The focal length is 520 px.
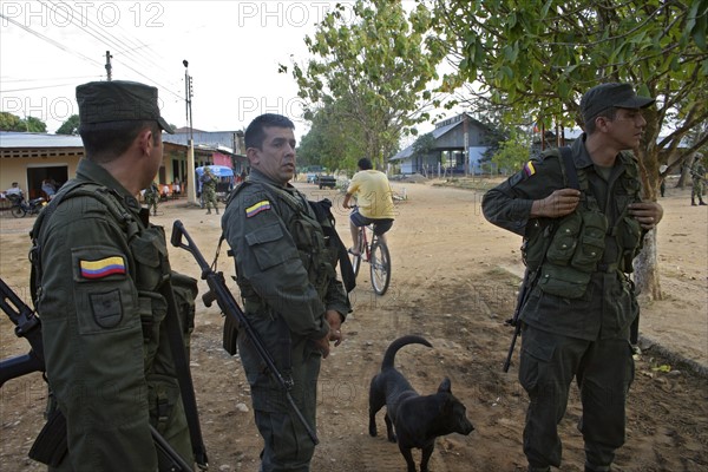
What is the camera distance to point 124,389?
4.33 feet

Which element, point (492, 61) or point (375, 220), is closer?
point (492, 61)

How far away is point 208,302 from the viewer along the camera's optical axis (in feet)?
8.96

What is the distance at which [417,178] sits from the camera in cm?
5909

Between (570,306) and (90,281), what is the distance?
2.14 metres

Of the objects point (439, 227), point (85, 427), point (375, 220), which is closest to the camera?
point (85, 427)

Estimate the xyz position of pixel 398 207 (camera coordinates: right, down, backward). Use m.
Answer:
(1.97, -1.29, -23.25)

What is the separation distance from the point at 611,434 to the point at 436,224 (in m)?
12.9

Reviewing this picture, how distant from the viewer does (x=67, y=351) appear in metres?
1.29

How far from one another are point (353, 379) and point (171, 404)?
2.77 m

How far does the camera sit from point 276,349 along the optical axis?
233 cm

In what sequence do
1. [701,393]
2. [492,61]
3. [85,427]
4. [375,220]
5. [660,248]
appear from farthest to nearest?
[660,248], [375,220], [492,61], [701,393], [85,427]

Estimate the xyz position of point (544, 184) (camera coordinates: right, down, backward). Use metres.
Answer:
(1.00, -0.27, -2.75)

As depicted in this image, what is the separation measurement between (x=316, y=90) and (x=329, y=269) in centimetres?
2132

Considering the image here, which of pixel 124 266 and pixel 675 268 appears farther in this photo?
pixel 675 268

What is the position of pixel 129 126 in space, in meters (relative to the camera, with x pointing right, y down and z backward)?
(-0.69, -0.33, -1.60)

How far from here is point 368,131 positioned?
24.5 metres

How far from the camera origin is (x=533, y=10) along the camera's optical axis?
3623 mm

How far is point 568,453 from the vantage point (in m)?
3.15

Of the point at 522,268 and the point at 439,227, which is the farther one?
the point at 439,227

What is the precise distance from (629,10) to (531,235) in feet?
10.2

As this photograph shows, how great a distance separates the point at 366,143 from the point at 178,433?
25.8 m

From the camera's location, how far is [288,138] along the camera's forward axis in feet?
8.43
